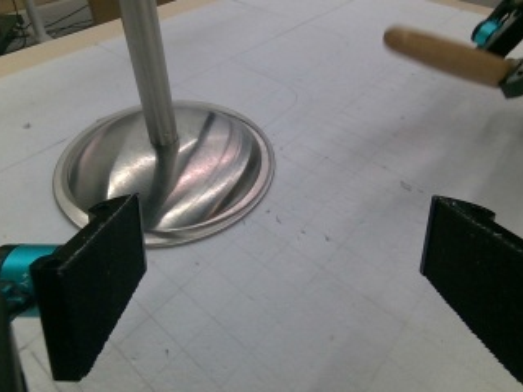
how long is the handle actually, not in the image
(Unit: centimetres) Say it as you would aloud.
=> eight centimetres
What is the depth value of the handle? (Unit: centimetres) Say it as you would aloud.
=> twenty-two centimetres
